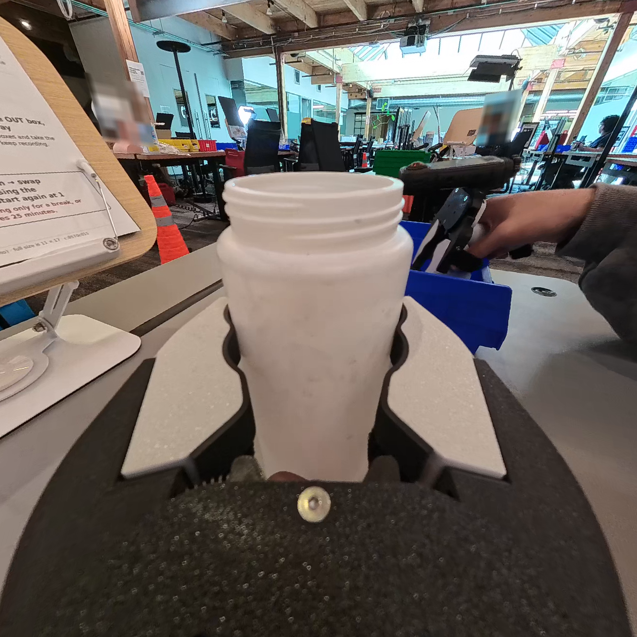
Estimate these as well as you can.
For the white bottle at (314, 310) versus the grey table at (551, 372), the deeper object is the grey table.
For the surface at (333, 330) versus the surface at (101, 320), the deeper object is the surface at (101, 320).
For the surface at (47, 438) versus the surface at (467, 453), the deeper object is the surface at (47, 438).
